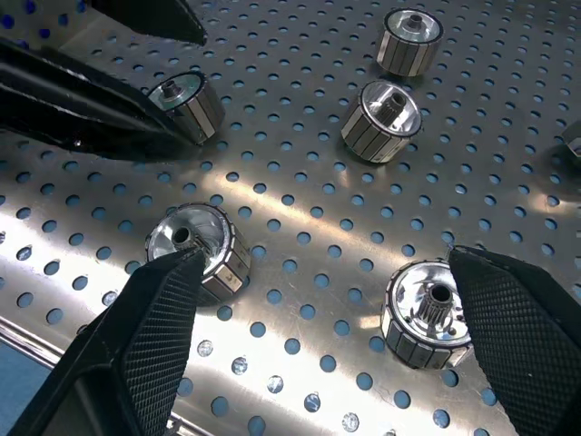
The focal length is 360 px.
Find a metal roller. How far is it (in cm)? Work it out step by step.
Location: (410, 35)
Opposite edges: (379, 33), (435, 51)
Span in pixels = √((435 - 379)² + (51 - 33)²) = 59 px
True span ≈ 3.5 cm
Distance = focal length × true span / span in pixels = 360 × 3.5 / 59 = 21.4 cm
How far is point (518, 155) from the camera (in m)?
0.205
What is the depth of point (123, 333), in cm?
6.0
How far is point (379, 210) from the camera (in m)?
0.182
